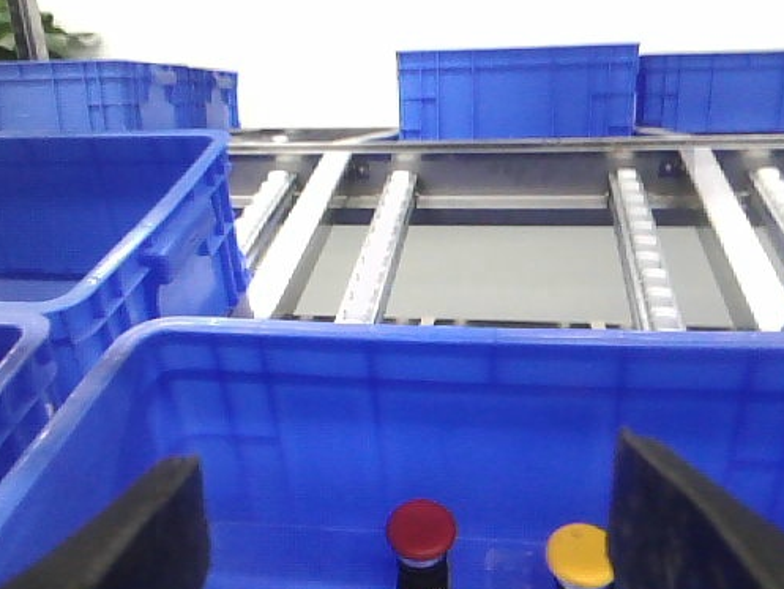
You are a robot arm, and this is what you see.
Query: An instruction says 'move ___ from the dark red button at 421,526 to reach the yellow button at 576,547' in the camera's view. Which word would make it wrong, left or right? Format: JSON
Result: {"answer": "left"}
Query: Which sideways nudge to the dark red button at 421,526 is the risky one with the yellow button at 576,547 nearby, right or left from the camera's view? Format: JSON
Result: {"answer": "right"}
